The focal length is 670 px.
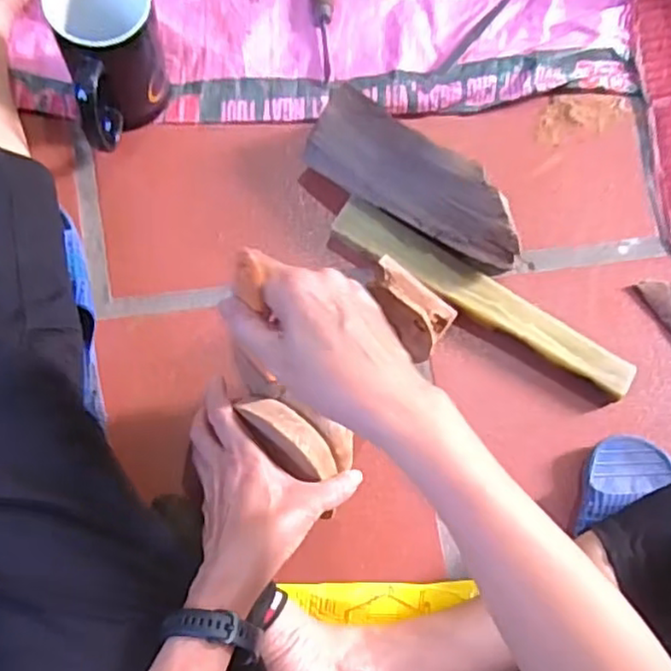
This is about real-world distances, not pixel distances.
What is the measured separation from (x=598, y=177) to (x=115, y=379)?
1.544 feet

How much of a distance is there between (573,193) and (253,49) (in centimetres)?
31.6

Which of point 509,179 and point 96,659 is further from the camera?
point 509,179

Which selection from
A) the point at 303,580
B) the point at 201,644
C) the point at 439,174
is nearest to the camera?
the point at 201,644

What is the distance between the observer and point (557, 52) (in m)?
0.682

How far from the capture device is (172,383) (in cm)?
57.1

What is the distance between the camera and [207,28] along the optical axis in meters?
0.681

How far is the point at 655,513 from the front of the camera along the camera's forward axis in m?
0.463

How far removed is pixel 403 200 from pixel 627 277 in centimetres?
21.7

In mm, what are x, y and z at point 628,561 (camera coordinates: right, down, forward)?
(202, 158, 440)

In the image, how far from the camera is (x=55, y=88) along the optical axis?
655mm

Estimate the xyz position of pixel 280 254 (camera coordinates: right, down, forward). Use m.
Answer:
(-0.048, -0.061, 0.621)

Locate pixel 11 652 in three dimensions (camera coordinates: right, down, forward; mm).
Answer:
(-199, 196, 378)

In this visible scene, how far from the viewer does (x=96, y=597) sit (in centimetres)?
39.2

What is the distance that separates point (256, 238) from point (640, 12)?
42.2 cm

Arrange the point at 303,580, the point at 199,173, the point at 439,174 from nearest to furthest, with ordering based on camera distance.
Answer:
the point at 303,580
the point at 439,174
the point at 199,173

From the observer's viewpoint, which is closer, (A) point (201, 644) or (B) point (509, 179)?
(A) point (201, 644)

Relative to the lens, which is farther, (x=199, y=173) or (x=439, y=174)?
(x=199, y=173)

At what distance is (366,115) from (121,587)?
16.36 inches

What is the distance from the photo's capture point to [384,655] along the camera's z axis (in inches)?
17.81

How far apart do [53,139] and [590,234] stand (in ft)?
1.589

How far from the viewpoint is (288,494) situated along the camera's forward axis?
1.466 feet

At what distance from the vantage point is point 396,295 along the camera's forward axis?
0.526 meters
